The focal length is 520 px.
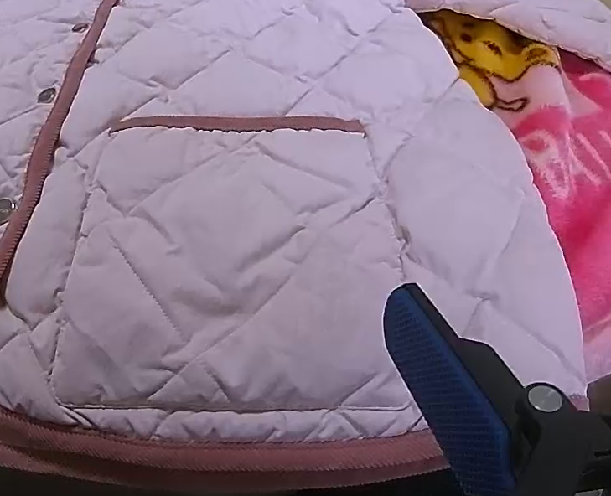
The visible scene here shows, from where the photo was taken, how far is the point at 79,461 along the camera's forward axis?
0.636 ft

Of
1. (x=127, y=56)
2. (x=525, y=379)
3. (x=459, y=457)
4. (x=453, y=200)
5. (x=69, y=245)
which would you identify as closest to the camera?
(x=459, y=457)

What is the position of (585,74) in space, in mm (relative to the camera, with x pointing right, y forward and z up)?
(259, 393, 134)

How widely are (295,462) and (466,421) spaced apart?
12.6 cm

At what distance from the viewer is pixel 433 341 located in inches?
3.89

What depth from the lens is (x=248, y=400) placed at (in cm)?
19.4

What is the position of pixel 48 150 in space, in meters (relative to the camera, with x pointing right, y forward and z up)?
(-0.141, 0.254, 0.051)

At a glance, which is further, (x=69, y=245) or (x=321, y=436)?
(x=69, y=245)

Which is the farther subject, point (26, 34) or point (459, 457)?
point (26, 34)

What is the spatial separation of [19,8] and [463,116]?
0.376 metres

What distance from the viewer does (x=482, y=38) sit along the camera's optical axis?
404mm

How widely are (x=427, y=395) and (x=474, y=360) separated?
1.4 cm

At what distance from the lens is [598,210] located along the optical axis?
11.16 inches

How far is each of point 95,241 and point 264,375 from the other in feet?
0.319

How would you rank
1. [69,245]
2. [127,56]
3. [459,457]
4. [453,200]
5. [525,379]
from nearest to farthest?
[459,457] → [525,379] → [69,245] → [453,200] → [127,56]

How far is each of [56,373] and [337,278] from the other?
123mm

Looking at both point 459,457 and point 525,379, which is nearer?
point 459,457

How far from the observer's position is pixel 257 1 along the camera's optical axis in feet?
1.250

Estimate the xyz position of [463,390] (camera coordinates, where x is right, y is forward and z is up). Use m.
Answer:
(0.029, 0.087, -0.026)

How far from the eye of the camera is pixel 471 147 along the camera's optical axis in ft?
0.886

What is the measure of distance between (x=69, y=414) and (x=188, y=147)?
5.80 inches

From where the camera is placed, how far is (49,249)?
0.706 feet

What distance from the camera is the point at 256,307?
0.207m
